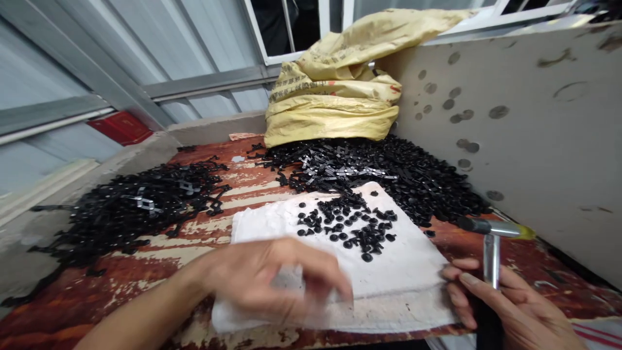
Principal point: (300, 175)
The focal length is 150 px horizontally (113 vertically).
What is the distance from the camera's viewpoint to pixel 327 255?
119 millimetres

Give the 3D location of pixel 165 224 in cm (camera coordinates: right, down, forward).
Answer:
(-33.7, 16.1, 37.7)

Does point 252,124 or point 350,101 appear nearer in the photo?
point 350,101

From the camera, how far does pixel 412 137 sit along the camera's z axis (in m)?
0.448

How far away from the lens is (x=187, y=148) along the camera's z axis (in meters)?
0.739

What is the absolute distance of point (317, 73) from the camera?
1.411ft

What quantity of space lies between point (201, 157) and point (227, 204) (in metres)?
0.403

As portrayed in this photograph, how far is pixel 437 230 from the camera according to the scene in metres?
0.276

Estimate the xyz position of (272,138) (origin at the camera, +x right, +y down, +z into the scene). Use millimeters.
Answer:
(-93, -170, 513)

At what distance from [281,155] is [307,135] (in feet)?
0.381

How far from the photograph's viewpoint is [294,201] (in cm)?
35.7

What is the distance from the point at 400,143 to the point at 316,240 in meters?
0.449

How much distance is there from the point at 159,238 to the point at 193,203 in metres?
0.120

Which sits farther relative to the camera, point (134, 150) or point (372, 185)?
point (134, 150)

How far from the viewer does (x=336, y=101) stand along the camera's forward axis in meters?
0.420

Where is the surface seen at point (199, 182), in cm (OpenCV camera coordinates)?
(-33.3, 2.5, 49.9)

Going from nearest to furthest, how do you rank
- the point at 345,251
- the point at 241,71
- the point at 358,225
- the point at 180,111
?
the point at 345,251 → the point at 358,225 → the point at 241,71 → the point at 180,111

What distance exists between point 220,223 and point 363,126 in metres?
0.499

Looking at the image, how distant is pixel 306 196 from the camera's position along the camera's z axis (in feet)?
1.182

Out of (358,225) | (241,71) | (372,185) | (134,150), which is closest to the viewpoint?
(358,225)

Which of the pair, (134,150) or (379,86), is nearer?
(379,86)

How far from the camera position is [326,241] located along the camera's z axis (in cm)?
27.2

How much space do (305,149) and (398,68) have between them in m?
0.409
